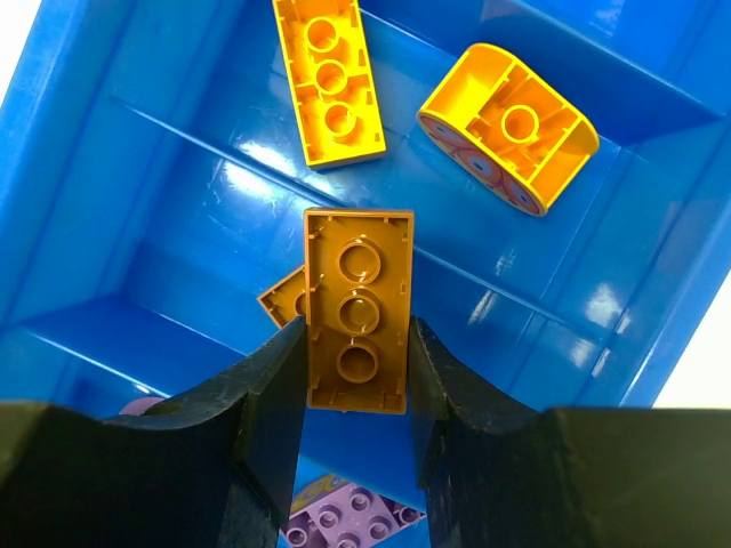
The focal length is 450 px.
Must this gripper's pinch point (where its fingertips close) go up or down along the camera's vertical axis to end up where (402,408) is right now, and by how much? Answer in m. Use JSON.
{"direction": "down", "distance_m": 0.023}

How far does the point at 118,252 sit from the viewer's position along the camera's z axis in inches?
7.34

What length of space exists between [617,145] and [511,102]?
6.9 cm

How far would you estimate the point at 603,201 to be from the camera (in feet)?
0.627

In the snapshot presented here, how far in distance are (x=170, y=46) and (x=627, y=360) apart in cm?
18.1

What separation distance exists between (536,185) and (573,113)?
1.09 inches

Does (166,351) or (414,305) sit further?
(414,305)

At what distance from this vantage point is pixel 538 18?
0.141m

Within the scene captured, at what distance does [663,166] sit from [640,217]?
2.1cm

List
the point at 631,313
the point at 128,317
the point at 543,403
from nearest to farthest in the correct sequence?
the point at 631,313 < the point at 543,403 < the point at 128,317

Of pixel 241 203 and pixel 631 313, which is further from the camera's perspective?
pixel 241 203

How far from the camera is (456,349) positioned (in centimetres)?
20.7

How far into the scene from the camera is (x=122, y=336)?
0.172 meters

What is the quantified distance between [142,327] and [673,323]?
0.627 feet

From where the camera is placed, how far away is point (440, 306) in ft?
0.670

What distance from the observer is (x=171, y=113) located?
175 mm

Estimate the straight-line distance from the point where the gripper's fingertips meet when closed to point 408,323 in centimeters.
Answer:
2.1

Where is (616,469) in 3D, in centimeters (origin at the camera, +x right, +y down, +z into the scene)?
(1.7, 1.4, 3.1)

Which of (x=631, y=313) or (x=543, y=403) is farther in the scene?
(x=543, y=403)

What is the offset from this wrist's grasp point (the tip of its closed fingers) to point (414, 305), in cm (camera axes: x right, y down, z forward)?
(2.3, -0.3, 5.5)

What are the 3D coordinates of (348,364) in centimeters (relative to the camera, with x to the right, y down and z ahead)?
(-0.8, 2.9, 14.0)

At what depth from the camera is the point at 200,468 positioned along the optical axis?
0.185 ft

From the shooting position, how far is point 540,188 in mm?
170

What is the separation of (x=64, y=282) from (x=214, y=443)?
0.444 ft

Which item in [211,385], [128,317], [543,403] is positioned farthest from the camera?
[128,317]

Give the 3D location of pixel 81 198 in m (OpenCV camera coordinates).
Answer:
(-0.097, -0.024, 0.147)

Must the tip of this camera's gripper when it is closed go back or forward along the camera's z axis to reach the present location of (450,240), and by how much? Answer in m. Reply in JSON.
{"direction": "forward", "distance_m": 0.051}
